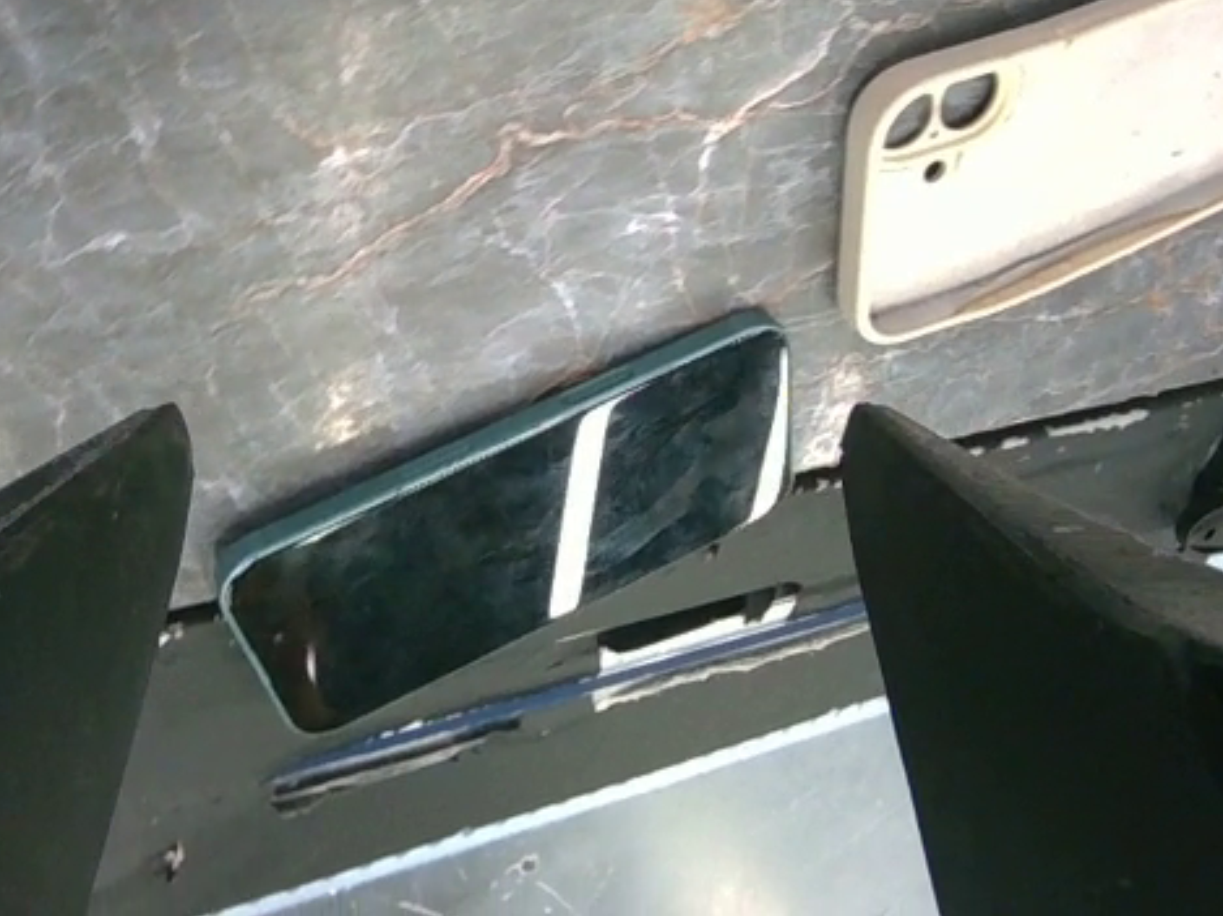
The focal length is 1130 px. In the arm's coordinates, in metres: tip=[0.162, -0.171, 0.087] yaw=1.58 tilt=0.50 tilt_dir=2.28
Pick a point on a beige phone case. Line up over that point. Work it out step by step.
Beige phone case: at (1135, 129)
Where the gripper would land: (349, 179)
Gap right in the image ≈ 0.205 m
Gap up in the image ≈ -0.024 m, after correcting for the viewing angle (in raw pixels, the point is above the landing spot)
Image right, in the arm's axes = (cos(yaw), sin(yaw)) = (cos(1.58), sin(1.58)) = (-0.009, 1.000)
Image up, in the arm's axes = (-sin(yaw), cos(yaw)) = (-1.000, -0.009)
Move = gap right * image right + gap up * image up = 0.205 * (-0.009, 1.000) + (-0.024) * (-1.000, -0.009) = (0.022, 0.205) m
Goal = tip + move = (0.162, -0.171) + (0.022, 0.205) = (0.184, 0.034) m
Length of the move = sqrt(0.022^2 + 0.205^2) = 0.206 m
Already lined up (within 0.02 m)? 0.206 >= 0.02, so no
